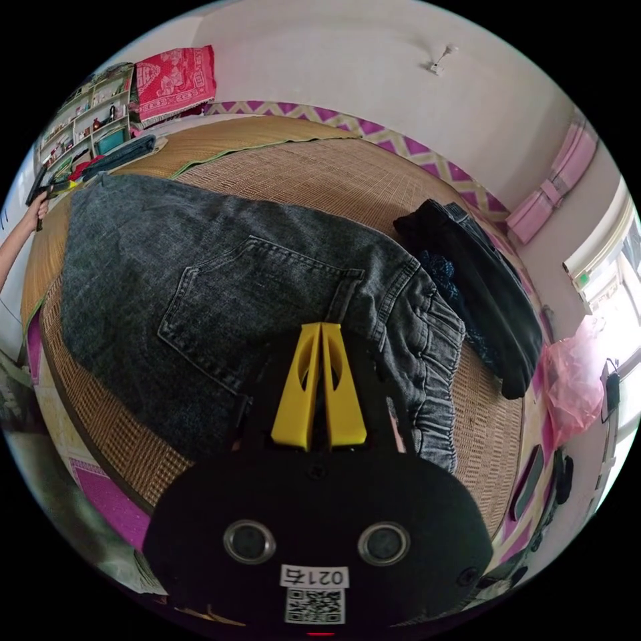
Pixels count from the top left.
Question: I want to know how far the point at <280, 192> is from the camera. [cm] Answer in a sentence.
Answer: The z-distance from the camera to the point at <280, 192> is 36.0 cm.

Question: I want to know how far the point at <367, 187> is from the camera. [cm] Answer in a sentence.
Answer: The z-distance from the camera to the point at <367, 187> is 50.7 cm.

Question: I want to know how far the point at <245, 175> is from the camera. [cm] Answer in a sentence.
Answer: The z-distance from the camera to the point at <245, 175> is 37.3 cm.

